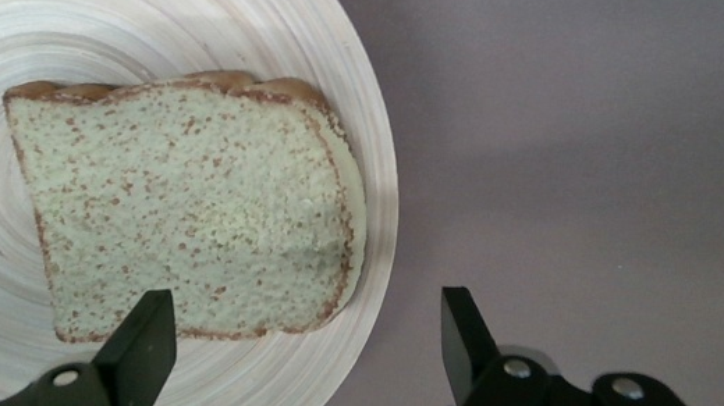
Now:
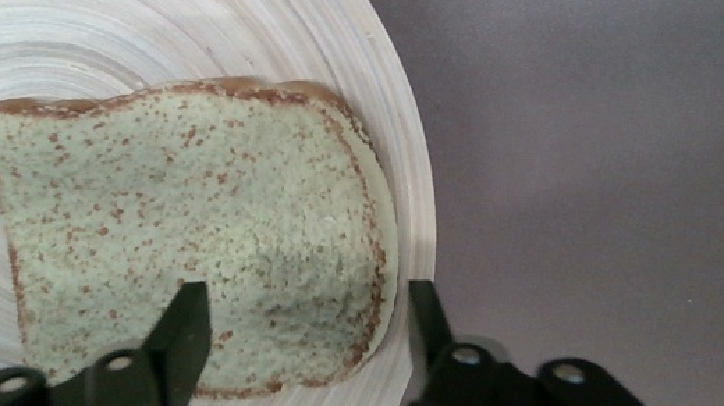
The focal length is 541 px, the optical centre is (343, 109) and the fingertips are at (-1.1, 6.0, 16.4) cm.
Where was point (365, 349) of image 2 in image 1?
[335, 306]
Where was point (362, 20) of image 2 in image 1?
[340, 30]
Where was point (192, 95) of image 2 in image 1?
[191, 90]
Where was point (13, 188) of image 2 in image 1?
[36, 162]
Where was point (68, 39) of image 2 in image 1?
[79, 31]
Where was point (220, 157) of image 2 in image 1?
[215, 145]
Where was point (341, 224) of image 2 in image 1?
[317, 205]
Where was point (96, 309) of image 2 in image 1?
[111, 264]
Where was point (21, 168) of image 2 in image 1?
[43, 146]
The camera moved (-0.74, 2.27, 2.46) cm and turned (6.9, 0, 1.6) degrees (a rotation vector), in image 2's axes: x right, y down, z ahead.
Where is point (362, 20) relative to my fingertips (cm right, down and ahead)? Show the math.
Same point in image 1: (340, 30)
Lens distortion: small
Corrected for the turn = (340, 30) rotated by (-6.9, 0, -1.6) degrees = (339, 96)
Parallax in y = 96 - 20 = 76 px
Pixels from centre = 96 - 109 = -13 px
Depth = (focal length * move down - pixels from centre * move ahead) / parallax = (541 * 2.27 - (-13) * 2.46) / 76 = (1228.07 - (-31.98)) / 76 = 1260.05 / 76 = 16.6 cm
Right of the camera = (x - centre x) * depth / focal length = (362 - 343) * 16.6 / 541 = 0.6 cm
Down from the camera = (y - centre y) * depth / focal length = (20 - 109) * 16.6 / 541 = -2.7 cm
From the fingertips = (right, down, depth) - fingertips = (0.6, -2.7, 16.6) - (-1.1, 6.0, 16.4) = (1.7, -8.7, 0.2) cm
Between the fingers? no
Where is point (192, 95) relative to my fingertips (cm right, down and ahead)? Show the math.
Same point in image 1: (191, 90)
Lens distortion: small
Corrected for the turn = (191, 90) rotated by (-6.9, 0, -1.6) degrees = (191, 160)
Parallax in y = 160 - 95 = 65 px
Pixels from centre = 160 - 109 = 51 px
Depth = (focal length * move down - pixels from centre * move ahead) / parallax = (541 * 2.27 - 51 * 2.46) / 65 = (1228.07 - 125.46) / 65 = 1102.61 / 65 = 17.0 cm
Right of the camera = (x - centre x) * depth / focal length = (192 - 343) * 17.0 / 541 = -4.7 cm
Down from the camera = (y - centre y) * depth / focal length = (95 - 109) * 17.0 / 541 = -0.4 cm
From the fingertips = (right, down, depth) - fingertips = (-4.7, -0.4, 17.0) - (-1.1, 6.0, 16.4) = (-3.6, -6.4, 0.6) cm
Between the fingers? no
